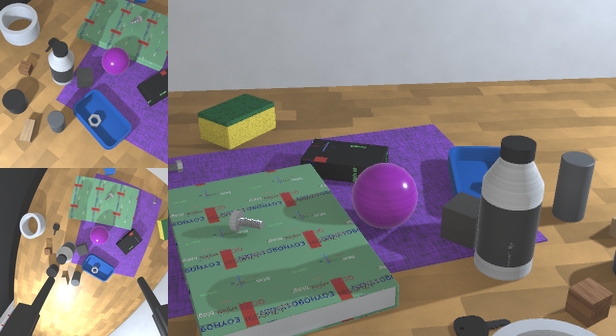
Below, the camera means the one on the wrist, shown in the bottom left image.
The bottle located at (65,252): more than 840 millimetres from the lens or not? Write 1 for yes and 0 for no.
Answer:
0
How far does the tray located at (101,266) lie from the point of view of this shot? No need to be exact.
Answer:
approximately 455 millimetres
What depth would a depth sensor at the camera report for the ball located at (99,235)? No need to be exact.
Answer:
approximately 351 millimetres
